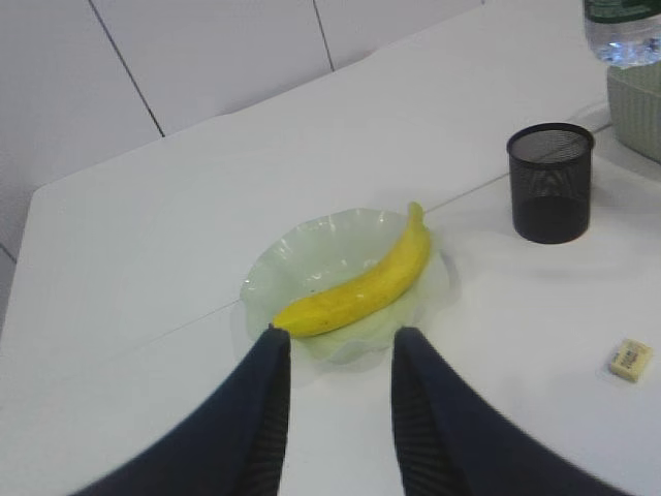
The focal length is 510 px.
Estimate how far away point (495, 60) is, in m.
0.937
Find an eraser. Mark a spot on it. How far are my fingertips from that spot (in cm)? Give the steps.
Where the fingertips would meet: at (340, 364), depth ≈ 12.0 cm
Eraser: at (630, 359), depth ≈ 41.7 cm
Ahead = object depth − fingertip depth = 41.7 − 12.0 = 29.7 cm
Right of the fingertips ≈ 24.1 cm
Down from the fingertips ≈ 7.3 cm
Total distance = √(ahead² + right² + down²) = √(29.7² + 24.1² + 7.3²) = 38.9 cm
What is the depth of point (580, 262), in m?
0.522
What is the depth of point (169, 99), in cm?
103.2
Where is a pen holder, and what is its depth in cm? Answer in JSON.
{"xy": [551, 181], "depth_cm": 50.5}
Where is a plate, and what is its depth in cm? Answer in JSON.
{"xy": [279, 279], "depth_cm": 57.4}
